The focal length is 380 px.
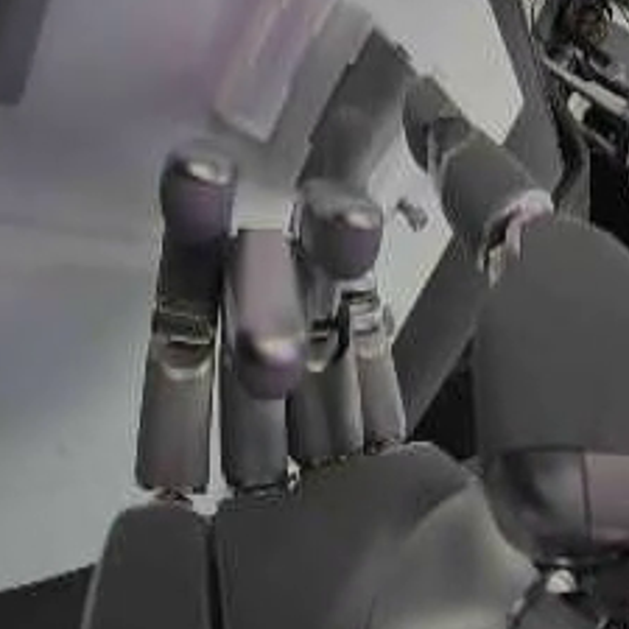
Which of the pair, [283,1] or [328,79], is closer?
[283,1]

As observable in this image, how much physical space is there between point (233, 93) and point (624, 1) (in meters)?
1.364

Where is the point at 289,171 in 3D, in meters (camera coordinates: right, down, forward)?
(-0.012, -0.051, 0.167)

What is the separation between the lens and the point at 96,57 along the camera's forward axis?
0.094 m

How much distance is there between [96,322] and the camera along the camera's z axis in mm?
141

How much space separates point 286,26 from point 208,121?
4.0cm

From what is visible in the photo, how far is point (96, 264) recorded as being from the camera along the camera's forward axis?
0.129 m

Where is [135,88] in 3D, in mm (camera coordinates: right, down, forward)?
(-60, -54, 107)

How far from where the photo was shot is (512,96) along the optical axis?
0.266 metres

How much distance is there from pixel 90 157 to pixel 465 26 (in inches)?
7.88

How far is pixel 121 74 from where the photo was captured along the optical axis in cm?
10.1

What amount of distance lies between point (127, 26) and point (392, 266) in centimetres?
23.0

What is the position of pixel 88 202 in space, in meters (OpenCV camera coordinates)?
(-0.079, -0.027, 0.118)

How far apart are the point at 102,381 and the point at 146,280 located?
4.4 centimetres

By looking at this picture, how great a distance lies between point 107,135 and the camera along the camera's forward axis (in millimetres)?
110

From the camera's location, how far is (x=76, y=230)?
0.390ft

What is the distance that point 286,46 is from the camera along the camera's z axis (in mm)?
121

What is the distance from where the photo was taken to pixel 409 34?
0.160 meters

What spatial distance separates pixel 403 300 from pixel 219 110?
25.2 centimetres
